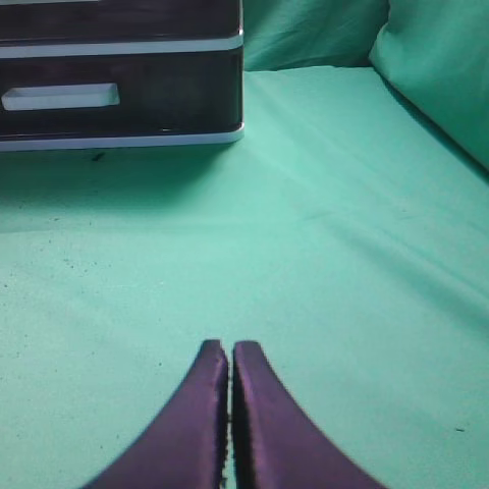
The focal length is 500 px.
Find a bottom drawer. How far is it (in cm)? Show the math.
Location: (76, 97)
Edge pixels: (71, 57), (75, 147)
Apparent size = sqrt((75 - 71)**2 + (147 - 57)**2) = 90 px
Real size ~ 8.9 cm
Distance = focal length * real size / apparent size = 500 * 8.9 / 90 = 49.4 cm
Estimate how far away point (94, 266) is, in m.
0.37
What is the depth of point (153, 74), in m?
0.46
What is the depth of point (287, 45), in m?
0.67
